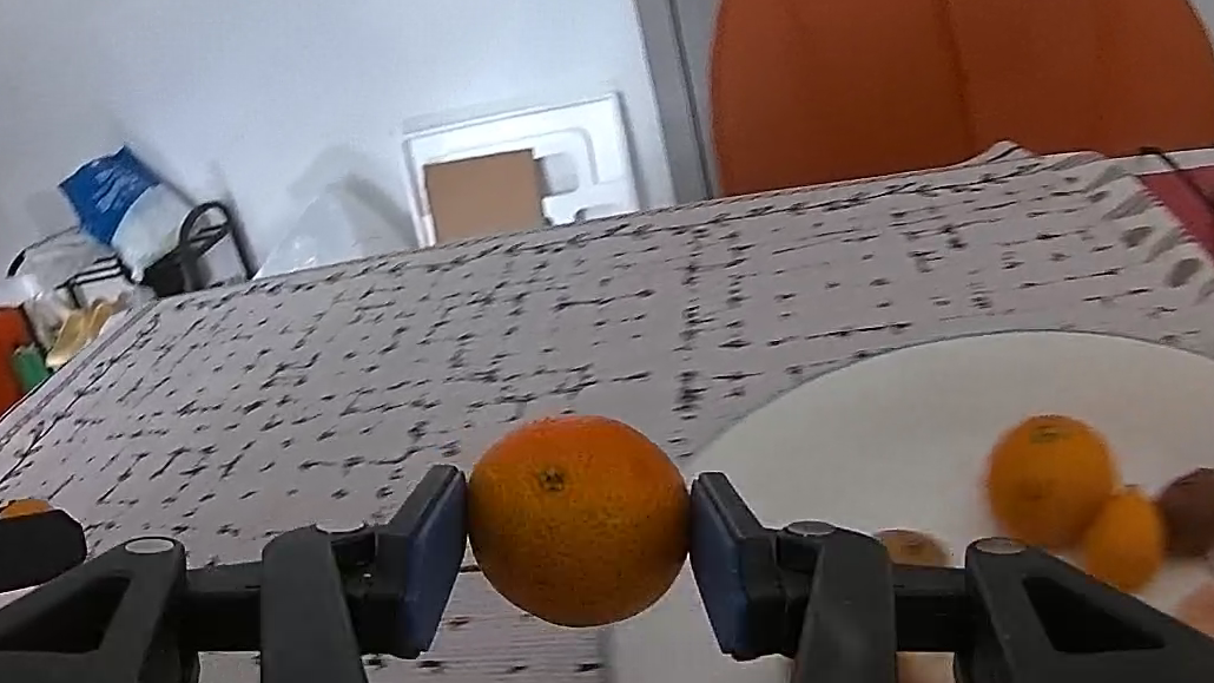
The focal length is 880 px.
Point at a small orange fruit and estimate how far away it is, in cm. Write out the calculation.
Pixel: (573, 501)
Endpoints: (578, 415), (578, 626)
Span in pixels = 626 - 415 = 211 px
True span ~ 3.2 cm
Depth = focal length * true span / span in pixels = 880 * 3.2 / 211 = 13.3 cm
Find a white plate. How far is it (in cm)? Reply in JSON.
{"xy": [882, 444], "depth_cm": 25.3}
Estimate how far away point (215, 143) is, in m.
1.888
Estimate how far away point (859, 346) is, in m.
0.342
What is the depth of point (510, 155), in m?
1.747
